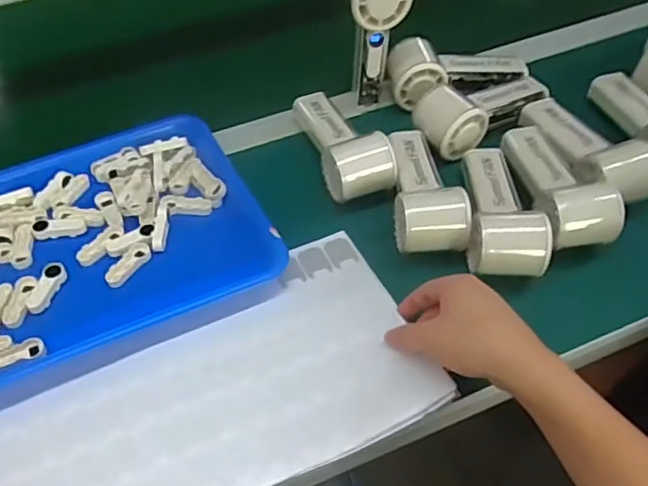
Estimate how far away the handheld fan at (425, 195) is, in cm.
53.5
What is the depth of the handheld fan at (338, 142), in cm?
57.4
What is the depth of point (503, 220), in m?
0.489
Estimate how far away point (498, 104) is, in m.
0.572
